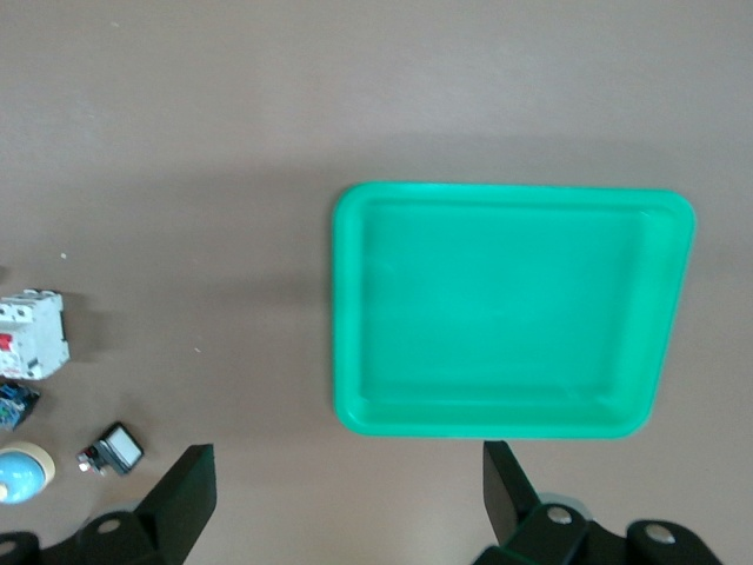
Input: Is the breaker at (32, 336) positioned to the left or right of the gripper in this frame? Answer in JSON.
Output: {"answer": "left"}
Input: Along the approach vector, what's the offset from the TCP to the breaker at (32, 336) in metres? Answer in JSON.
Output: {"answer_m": 0.263}
